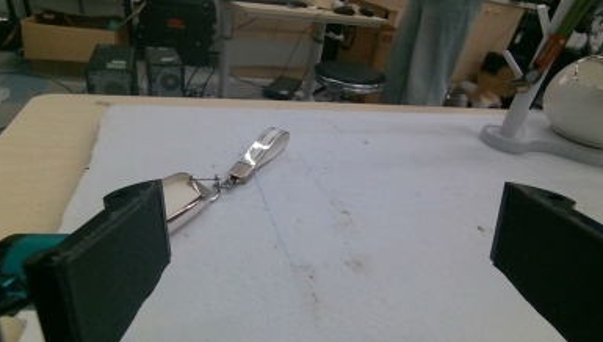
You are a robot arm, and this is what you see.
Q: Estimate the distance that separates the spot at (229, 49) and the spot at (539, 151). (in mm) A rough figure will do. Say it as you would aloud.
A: One thousand six hundred nine millimetres.
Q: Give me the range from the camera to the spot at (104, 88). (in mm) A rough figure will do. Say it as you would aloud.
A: One thousand three hundred eleven millimetres.
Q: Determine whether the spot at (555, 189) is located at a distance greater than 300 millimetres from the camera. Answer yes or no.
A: Yes.
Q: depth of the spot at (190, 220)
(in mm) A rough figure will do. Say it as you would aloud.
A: Two hundred thirty millimetres.
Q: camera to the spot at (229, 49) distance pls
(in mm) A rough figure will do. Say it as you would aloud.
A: One thousand seven hundred seventy-three millimetres.
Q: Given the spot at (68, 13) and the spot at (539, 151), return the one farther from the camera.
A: The spot at (68, 13).
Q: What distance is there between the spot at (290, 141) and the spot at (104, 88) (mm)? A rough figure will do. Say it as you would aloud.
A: One thousand two hundred fifty-five millimetres.
